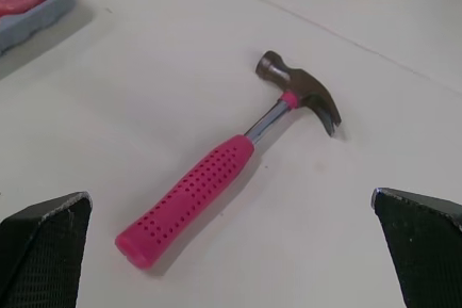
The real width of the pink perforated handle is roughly 21 mm.
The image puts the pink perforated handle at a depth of 214 mm.
